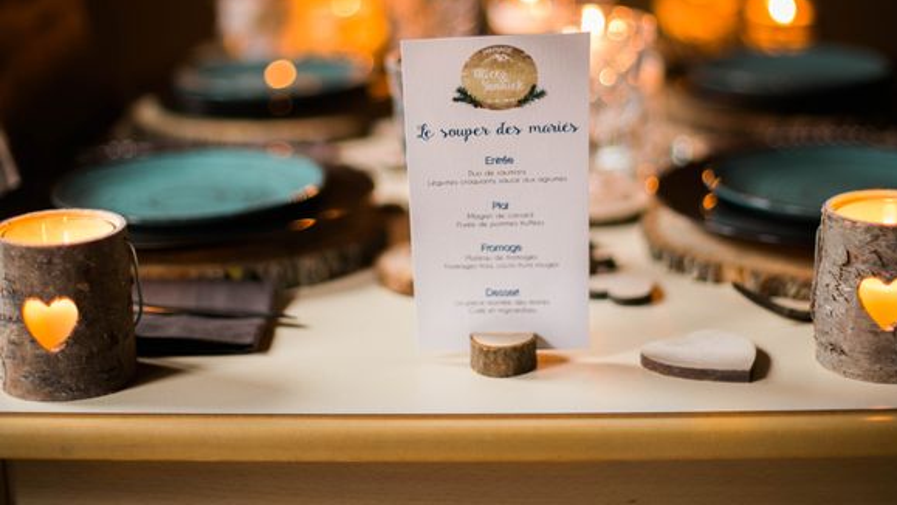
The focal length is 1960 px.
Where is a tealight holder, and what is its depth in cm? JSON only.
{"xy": [886, 285], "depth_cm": 107.3}
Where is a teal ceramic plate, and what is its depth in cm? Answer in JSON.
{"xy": [192, 186], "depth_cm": 135.1}
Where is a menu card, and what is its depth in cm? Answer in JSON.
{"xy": [501, 188], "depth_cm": 110.7}
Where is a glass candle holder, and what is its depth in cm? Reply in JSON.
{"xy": [620, 82], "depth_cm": 146.4}
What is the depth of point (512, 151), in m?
1.102
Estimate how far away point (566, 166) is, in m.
1.103
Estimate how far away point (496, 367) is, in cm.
110.3
